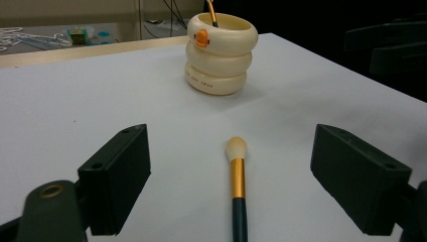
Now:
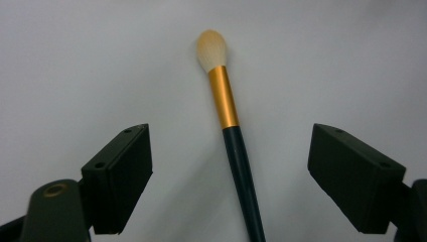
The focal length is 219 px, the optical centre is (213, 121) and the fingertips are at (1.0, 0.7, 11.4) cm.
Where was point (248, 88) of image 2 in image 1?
[256, 180]
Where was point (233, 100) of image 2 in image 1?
[244, 182]
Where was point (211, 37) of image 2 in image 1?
[239, 140]
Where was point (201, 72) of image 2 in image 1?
[226, 159]
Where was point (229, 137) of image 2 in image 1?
[236, 204]
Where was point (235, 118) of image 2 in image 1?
[243, 193]
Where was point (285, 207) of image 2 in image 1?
out of view
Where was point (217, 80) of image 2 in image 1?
[236, 166]
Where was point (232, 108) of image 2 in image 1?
[242, 186]
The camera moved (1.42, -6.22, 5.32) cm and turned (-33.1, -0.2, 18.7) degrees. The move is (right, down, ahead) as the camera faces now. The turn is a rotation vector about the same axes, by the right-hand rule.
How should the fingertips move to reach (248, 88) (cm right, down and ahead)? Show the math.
In image 1: (256, 180)
Lens distortion: small
With the camera's turn undone = (256, 180) rotated by (33.1, 0.2, -18.7) degrees = (254, 34)
Shift in y = 34 - 88 = -54 px
Pixels from centre = 34 - 121 = -87 px
Depth = (focal length * move down - pixels from centre * move ahead) / shift = (219 * (-6.22) - (-87) * 5.32) / (-54) = (-1362.18 - (-462.84)) / (-54) = -899.34 / (-54) = 16.7 cm
Right of the camera = (x - centre x) * depth / focal length = (248 - 213) * 16.7 / 219 = 2.7 cm
Down from the camera = (y - centre y) * depth / focal length = (88 - 121) * 16.7 / 219 = -2.5 cm
From the fingertips = (right, down, depth) - fingertips = (2.7, -2.5, 16.7) - (1.0, 0.7, 11.4) = (1.7, -3.2, 5.3) cm
Is that point where the fingertips would close? no
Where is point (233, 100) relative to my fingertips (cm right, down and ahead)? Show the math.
In image 1: (244, 182)
Lens distortion: small
With the camera's turn undone = (244, 182) rotated by (33.1, 0.2, -18.7) degrees = (242, 40)
Shift in y = 40 - 100 = -60 px
Pixels from centre = 40 - 121 = -81 px
Depth = (focal length * move down - pixels from centre * move ahead) / shift = (219 * (-6.22) - (-81) * 5.32) / (-60) = (-1362.18 - (-430.92)) / (-60) = -931.26 / (-60) = 15.5 cm
Right of the camera = (x - centre x) * depth / focal length = (233 - 213) * 15.5 / 219 = 1.4 cm
Down from the camera = (y - centre y) * depth / focal length = (100 - 121) * 15.5 / 219 = -1.5 cm
From the fingertips = (right, down, depth) - fingertips = (1.4, -1.5, 15.5) - (1.0, 0.7, 11.4) = (0.4, -2.2, 4.1) cm
Is that point where the fingertips would close? no
